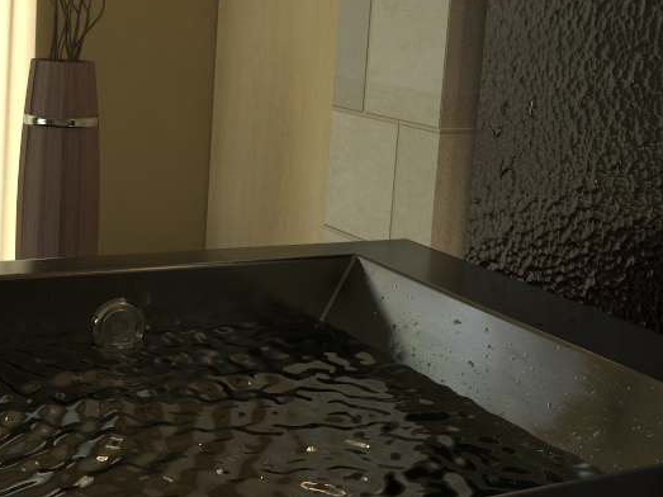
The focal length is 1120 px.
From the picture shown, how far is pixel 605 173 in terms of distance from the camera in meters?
2.09

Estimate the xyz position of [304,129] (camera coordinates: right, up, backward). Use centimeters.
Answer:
(-9, 39, -363)

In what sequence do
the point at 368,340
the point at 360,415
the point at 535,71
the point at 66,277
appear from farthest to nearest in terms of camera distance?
the point at 535,71 > the point at 368,340 > the point at 66,277 > the point at 360,415

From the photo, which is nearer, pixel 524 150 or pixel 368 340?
pixel 368 340

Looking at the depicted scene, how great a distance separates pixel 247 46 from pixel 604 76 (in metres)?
2.07

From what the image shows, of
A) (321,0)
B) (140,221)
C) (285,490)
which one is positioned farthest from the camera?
(140,221)

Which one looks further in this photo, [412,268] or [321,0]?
[321,0]

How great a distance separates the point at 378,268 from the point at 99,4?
2.34 m

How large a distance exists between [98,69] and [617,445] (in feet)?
9.60

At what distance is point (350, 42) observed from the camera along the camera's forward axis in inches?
109

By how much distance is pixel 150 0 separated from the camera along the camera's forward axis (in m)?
4.00

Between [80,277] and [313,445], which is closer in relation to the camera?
[313,445]

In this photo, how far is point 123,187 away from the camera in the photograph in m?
4.11

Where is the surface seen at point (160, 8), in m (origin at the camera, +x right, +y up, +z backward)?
(-0.62, 0.87, -4.02)

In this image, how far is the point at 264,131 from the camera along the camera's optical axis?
12.7ft

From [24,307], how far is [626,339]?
0.88 m

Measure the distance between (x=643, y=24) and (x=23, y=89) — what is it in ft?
7.96

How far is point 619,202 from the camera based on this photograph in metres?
2.06

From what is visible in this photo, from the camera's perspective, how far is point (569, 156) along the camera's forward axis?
7.10ft

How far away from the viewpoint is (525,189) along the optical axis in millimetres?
2276

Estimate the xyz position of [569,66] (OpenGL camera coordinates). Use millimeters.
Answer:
(453, 347, -2149)

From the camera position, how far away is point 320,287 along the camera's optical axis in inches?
77.6

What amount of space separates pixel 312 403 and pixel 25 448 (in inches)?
16.0
